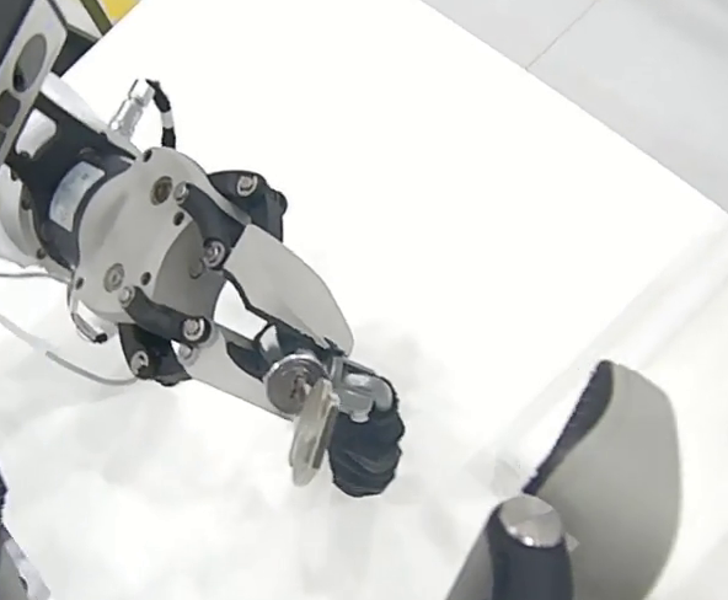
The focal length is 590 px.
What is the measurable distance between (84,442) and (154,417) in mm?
67

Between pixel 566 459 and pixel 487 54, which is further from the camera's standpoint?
pixel 487 54

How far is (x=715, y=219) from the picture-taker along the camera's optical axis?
1.640 ft

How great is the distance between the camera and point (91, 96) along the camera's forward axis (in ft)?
1.86

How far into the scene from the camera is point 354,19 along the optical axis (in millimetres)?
572

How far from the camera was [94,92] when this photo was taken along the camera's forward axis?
22.30 inches

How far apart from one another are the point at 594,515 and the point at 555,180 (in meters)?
0.47

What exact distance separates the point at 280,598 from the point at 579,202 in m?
0.39

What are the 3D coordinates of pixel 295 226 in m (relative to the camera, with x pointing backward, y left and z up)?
(-0.518, 0.064, 0.064)

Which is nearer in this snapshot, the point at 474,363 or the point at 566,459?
the point at 566,459

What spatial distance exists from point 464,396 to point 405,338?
6.5 cm

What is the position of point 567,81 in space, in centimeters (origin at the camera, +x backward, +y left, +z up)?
(-124.8, -38.4, 42.3)

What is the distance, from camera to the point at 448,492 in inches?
17.53

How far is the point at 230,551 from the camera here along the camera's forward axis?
436mm

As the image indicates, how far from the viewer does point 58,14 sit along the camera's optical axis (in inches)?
6.92

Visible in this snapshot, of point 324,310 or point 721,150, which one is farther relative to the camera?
point 721,150

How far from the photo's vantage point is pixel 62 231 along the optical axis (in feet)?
0.81

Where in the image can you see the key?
(312, 444)
